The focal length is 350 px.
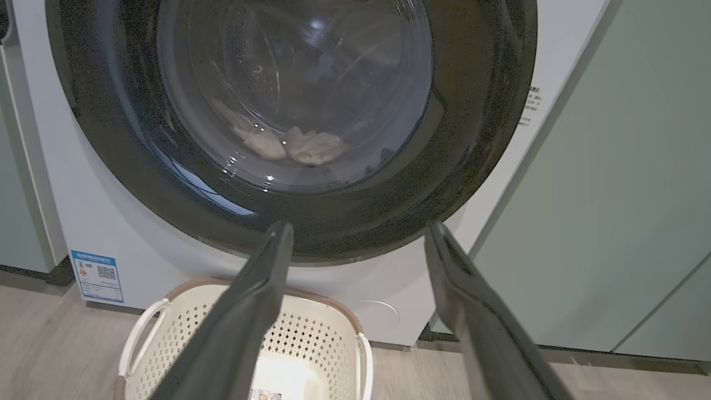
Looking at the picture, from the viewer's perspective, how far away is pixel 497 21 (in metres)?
0.308

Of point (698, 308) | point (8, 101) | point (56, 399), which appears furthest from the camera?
point (698, 308)

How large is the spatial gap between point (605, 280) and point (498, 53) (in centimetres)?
47.4

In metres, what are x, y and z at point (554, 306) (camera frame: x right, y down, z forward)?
(0.354, 0.190, 0.613)

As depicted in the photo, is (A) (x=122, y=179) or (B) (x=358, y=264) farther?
(B) (x=358, y=264)

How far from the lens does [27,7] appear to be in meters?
0.328

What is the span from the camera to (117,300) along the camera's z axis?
0.586m

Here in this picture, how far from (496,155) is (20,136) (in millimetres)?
572

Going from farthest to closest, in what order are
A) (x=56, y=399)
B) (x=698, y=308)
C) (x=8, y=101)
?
(x=698, y=308) > (x=56, y=399) > (x=8, y=101)

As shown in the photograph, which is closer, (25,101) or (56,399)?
(25,101)

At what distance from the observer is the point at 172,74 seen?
38.0cm

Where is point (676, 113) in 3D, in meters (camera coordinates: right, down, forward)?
(0.390, -0.104, 0.394)

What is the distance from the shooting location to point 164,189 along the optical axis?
16.13 inches

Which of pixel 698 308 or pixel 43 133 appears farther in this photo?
pixel 698 308

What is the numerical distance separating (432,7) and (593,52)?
0.186 metres

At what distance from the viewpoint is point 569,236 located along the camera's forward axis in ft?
1.673

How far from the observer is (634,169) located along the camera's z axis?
440mm

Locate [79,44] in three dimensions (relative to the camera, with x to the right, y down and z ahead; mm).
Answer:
(-261, -147, 312)

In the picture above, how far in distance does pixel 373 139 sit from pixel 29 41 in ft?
1.284

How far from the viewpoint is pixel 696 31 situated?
33.6cm

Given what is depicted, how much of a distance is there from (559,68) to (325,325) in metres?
0.482

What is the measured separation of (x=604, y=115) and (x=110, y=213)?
2.119ft

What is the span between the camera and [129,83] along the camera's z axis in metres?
0.351
